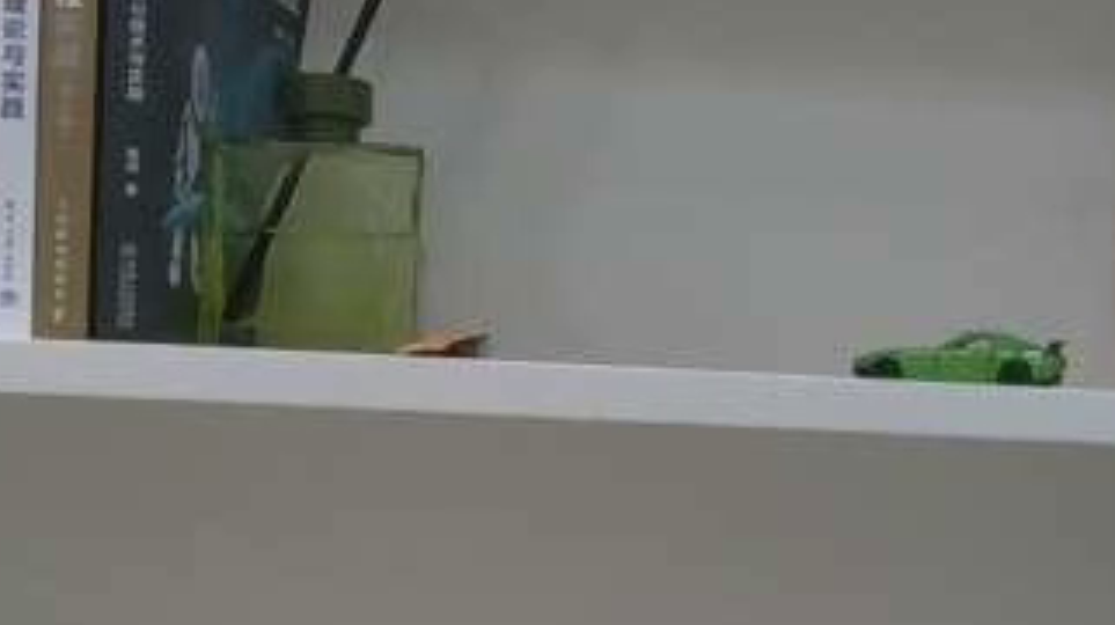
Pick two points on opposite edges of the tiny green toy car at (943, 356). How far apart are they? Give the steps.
Physical size: about 7.7 cm
Endpoints: (867, 353), (1068, 361)
Size in the image = sqrt((1068 - 867)^2 + (361 - 353)^2) = 201 px
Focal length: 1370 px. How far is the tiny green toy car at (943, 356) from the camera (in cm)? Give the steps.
Depth = focal length * physical size / size in the image = 1370 * 7.7 / 201 = 52.5 cm
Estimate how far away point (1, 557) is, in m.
0.687
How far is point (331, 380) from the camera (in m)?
0.443
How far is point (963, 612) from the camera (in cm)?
70.9
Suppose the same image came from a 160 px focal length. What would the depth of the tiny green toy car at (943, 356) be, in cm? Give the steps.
Depth = focal length * physical size / size in the image = 160 * 7.7 / 201 = 6.1 cm
